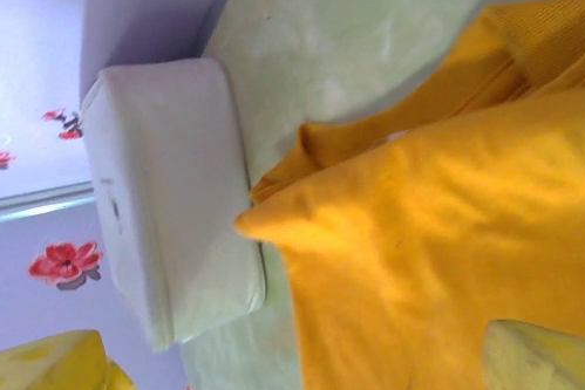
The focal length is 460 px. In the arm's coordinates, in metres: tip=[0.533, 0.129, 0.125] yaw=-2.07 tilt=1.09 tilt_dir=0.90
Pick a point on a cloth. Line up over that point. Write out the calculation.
Cloth: at (509, 209)
Where the gripper would land: (556, 247)
Error right in the picture ≈ -0.014 m
Error up in the picture ≈ 0.008 m
Picture right, in the arm's axes = (cos(yaw), sin(yaw)) = (cos(-2.07), sin(-2.07)) = (-0.479, -0.878)
Picture up, in the arm's axes = (-sin(yaw), cos(yaw)) = (0.878, -0.479)
Move = error right × picture right + error up × picture up = -0.014 × (-0.479, -0.878) + 0.008 × (0.878, -0.479) = (0.014, 0.008) m
Target = tip + move = (0.533, 0.129) + (0.014, 0.008) = (0.547, 0.137) m
Distance to move = √(0.014² + 0.008²) = 0.016 m
Lined up before the move (within 0.02 m)? 0.016 < 0.02, so yes
